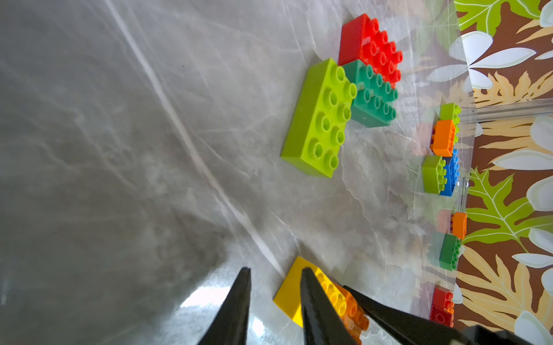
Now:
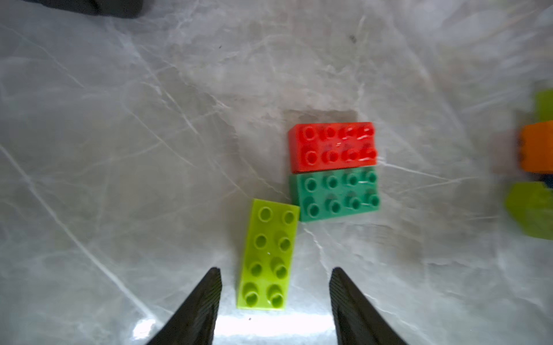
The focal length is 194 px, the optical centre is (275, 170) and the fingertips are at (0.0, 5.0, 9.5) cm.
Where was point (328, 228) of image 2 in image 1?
[350, 134]
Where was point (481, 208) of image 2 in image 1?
[414, 165]
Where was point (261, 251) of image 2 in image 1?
[332, 109]
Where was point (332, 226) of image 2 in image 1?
[352, 133]
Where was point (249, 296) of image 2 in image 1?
[317, 147]
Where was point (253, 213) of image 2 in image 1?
[329, 67]
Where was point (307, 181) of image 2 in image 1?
[367, 68]
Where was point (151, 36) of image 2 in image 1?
out of view
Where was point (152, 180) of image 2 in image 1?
out of view
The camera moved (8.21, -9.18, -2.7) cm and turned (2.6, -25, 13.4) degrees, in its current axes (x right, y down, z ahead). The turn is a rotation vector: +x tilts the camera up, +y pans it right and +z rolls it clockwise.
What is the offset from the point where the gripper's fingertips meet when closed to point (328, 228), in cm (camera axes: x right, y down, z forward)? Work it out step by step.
Same point in image 1: (350, 134)
Lens distortion: small
With the camera's turn undone = (350, 134) rotated by (-2.6, 25, -13.4) degrees = (459, 100)
Shift in x = 459 - 328 = 131 px
Pixels from centre = 459 - 275 = 184 px
Depth = (focal length · move right - pixels from centre · move ahead) / shift = (194 · 8.21 - 184 · (-2.7)) / 131 = (1592.74 - (-496.8)) / 131 = 2089.54 / 131 = 16.0 cm
Right of the camera ≈ 4.4 cm
Down from the camera ≈ 4.5 cm
From the fingertips = (right, down, depth) - fingertips = (4.4, 4.5, 16.0) - (0.0, 5.0, 9.5) = (4.4, -0.5, 6.5) cm
Is that point where the fingertips would close? no
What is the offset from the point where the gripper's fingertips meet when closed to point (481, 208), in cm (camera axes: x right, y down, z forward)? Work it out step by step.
Same point in image 1: (414, 165)
Lens distortion: small
With the camera's turn undone = (414, 165) rotated by (-2.6, 25, -13.4) degrees = (607, 107)
Shift in x = 607 - 481 = 126 px
Pixels from centre = 607 - 275 = 332 px
Depth = (focal length · move right - pixels from centre · move ahead) / shift = (194 · 8.21 - 332 · (-2.7)) / 126 = (1592.74 - (-896.4)) / 126 = 2489.14 / 126 = 19.8 cm
Right of the camera ≈ 21.1 cm
Down from the camera ≈ 3.7 cm
From the fingertips = (right, down, depth) - fingertips = (21.1, 3.7, 19.8) - (0.0, 5.0, 9.5) = (21.1, -1.3, 10.3) cm
Is that point where the fingertips would close? no
